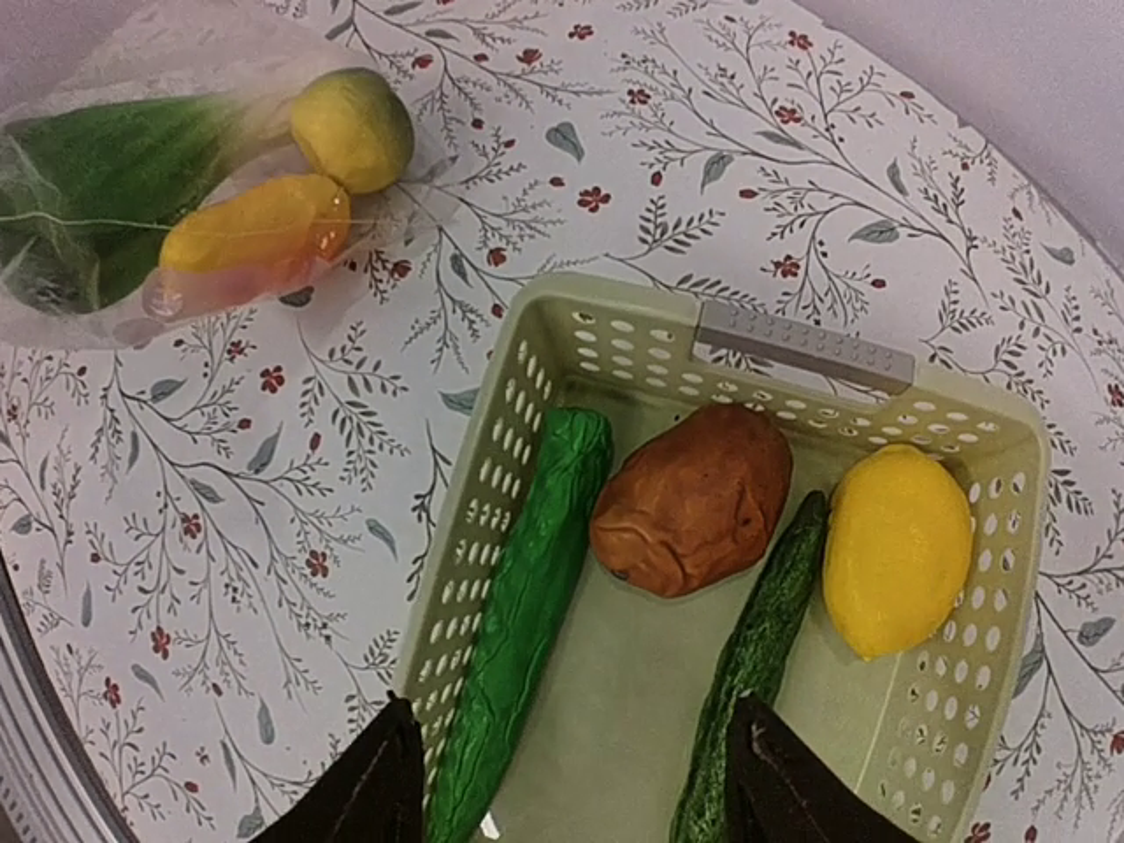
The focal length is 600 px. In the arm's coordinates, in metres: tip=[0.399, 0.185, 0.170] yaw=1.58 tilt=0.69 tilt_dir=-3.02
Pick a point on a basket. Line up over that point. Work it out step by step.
Basket: at (483, 562)
Going straight down, the gripper lands at: (608, 625)
Offset right in the image ≈ -0.046 m
Offset up in the image ≈ 0.028 m
Image right, in the arm's axes = (cos(yaw), sin(yaw)) = (cos(1.58), sin(1.58)) = (-0.009, 1.000)
Image up, in the arm's axes = (-sin(yaw), cos(yaw)) = (-1.000, -0.009)
Move = offset right * image right + offset up * image up = -0.046 * (-0.009, 1.000) + 0.028 * (-1.000, -0.009) = (-0.028, -0.046) m
New position = tip + move = (0.399, 0.185) + (-0.028, -0.046) = (0.371, 0.139) m
Distance to move = sqrt((-0.028)^2 + (-0.046)^2) = 0.054 m
Lined up before the move (within 0.02 m)? 0.054 >= 0.02, so no
